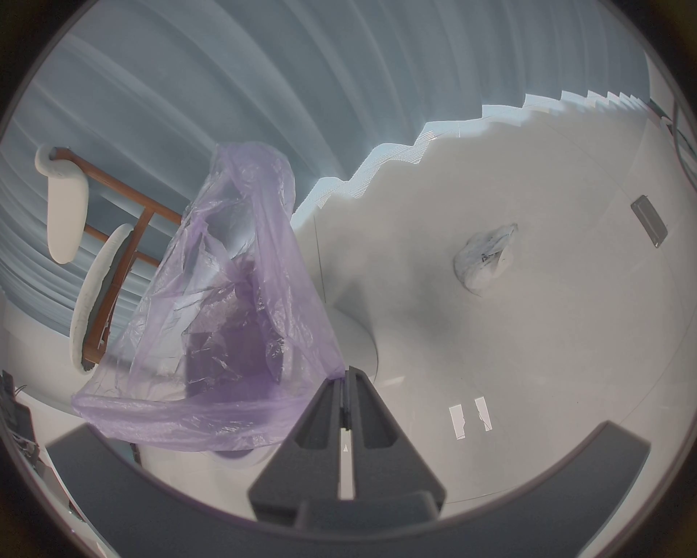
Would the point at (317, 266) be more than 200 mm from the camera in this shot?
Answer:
yes
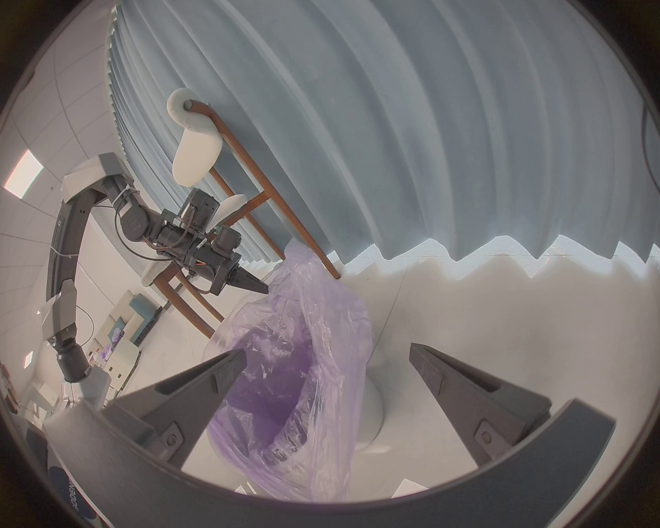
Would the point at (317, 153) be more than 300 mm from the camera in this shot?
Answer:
yes
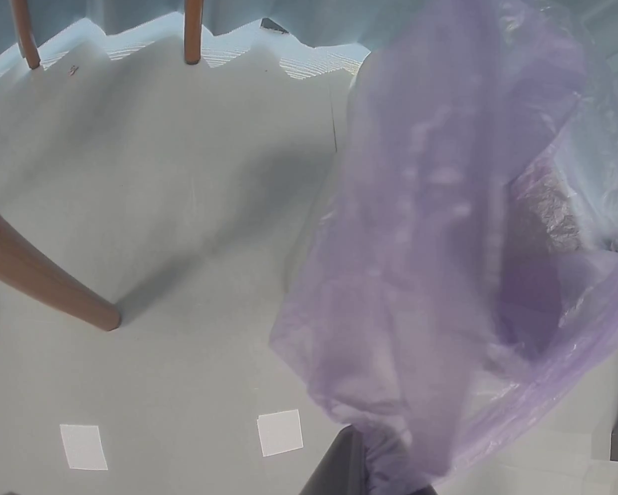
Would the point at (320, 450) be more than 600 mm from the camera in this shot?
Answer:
no
